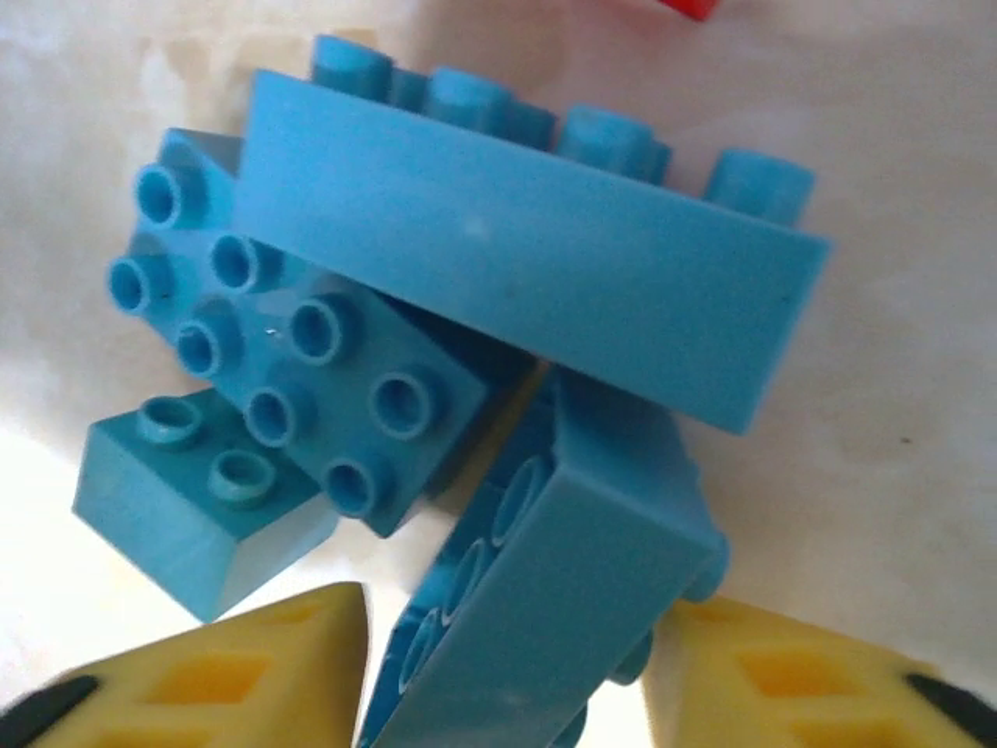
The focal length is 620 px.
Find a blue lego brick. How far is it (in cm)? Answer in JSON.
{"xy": [209, 510], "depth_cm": 9.0}
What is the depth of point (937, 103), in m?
0.070
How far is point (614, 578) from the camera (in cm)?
6.3
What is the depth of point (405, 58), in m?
0.094
